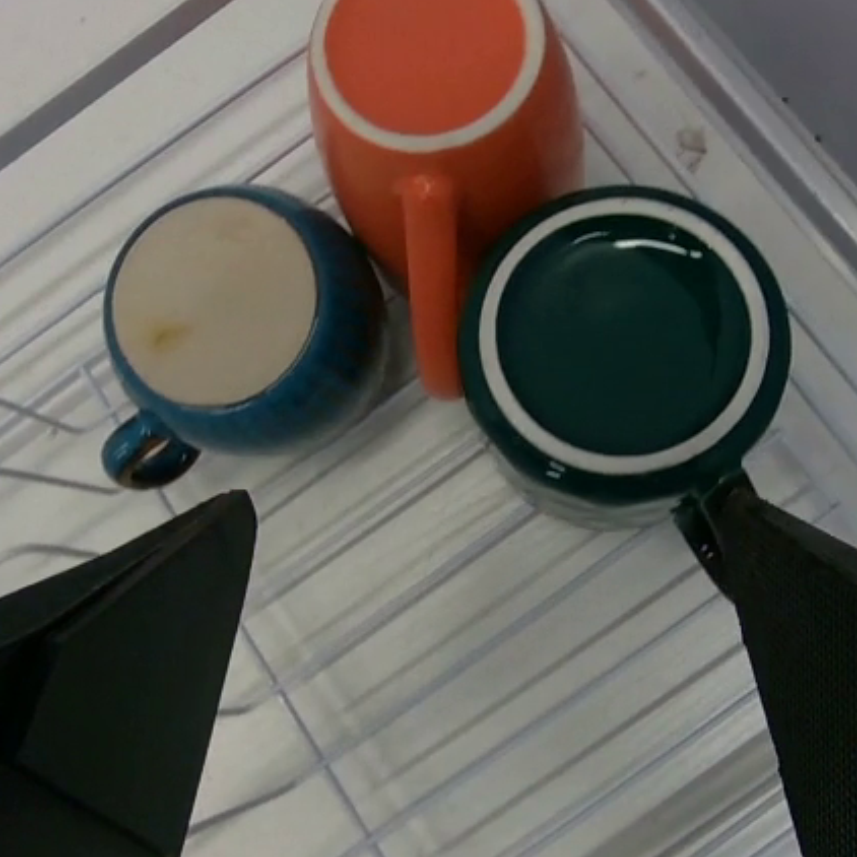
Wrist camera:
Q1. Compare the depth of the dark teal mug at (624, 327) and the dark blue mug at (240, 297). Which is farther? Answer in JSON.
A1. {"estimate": "dark blue mug"}

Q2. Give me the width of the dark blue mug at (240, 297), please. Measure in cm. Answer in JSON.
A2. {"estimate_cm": 8.0}

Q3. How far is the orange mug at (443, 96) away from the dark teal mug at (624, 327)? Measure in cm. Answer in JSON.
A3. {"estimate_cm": 7.0}

